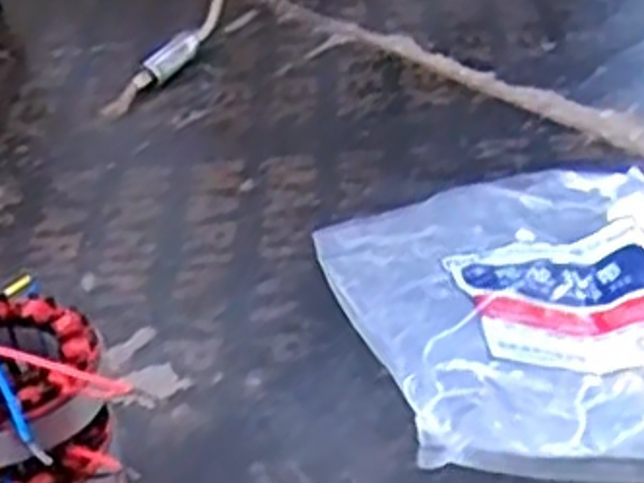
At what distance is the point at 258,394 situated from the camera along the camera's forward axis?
0.550m

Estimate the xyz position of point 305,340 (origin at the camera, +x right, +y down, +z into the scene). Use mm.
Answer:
(-8, 52, 577)

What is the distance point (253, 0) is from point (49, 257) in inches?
13.16

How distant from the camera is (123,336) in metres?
0.593

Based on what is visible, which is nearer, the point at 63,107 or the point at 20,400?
the point at 20,400

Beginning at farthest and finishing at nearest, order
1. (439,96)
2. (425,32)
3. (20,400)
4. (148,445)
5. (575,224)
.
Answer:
(425,32) → (439,96) → (575,224) → (148,445) → (20,400)

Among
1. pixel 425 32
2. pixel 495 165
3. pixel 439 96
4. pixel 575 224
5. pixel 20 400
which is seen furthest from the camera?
pixel 425 32

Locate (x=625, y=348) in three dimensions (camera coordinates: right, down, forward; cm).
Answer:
(14.7, 5.2, 51.6)

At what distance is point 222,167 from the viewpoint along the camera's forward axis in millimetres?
722

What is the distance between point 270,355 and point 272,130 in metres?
0.225

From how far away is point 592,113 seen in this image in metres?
0.729

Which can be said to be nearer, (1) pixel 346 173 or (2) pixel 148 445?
(2) pixel 148 445

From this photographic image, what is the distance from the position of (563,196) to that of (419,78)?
0.181 meters

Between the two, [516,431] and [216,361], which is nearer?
[516,431]

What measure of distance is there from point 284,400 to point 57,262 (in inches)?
7.39

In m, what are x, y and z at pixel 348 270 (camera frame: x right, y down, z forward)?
(0.015, 0.016, 0.601)

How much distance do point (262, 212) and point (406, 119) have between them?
13.5 cm

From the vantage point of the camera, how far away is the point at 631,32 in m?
0.828

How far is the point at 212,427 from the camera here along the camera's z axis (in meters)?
0.536

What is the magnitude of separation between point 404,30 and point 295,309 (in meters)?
0.325

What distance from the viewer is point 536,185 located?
655mm

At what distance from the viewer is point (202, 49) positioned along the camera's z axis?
0.843m

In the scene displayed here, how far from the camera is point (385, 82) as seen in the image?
778 millimetres
